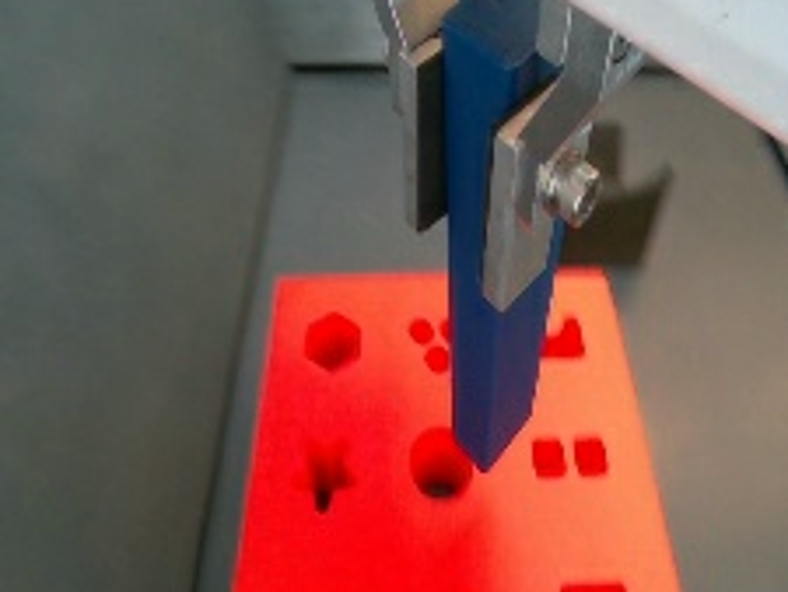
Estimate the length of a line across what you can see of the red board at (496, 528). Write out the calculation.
Real span ≈ 22.8 cm
Endpoints: (244, 535), (664, 525)
Span in the image = sqrt((664 - 244)^2 + (535 - 525)^2) = 420 px
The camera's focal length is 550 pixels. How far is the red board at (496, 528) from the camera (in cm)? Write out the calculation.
Distance = focal length * real span / span in the image = 550 * 22.8 / 420 = 29.9 cm
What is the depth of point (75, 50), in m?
0.37
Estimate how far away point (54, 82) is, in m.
0.35
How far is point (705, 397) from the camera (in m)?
0.40
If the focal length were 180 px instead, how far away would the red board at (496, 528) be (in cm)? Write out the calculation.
Distance = focal length * real span / span in the image = 180 * 22.8 / 420 = 9.8 cm
